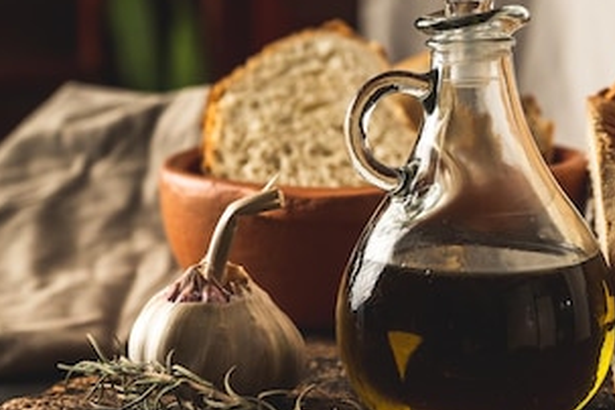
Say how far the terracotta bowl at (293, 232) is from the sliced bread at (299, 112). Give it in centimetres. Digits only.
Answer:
8.6
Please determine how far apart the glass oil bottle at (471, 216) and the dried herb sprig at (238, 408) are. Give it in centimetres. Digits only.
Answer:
9.7
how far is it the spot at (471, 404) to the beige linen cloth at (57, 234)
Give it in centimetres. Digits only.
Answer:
37.0
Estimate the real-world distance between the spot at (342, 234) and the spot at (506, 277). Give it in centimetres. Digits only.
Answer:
15.6
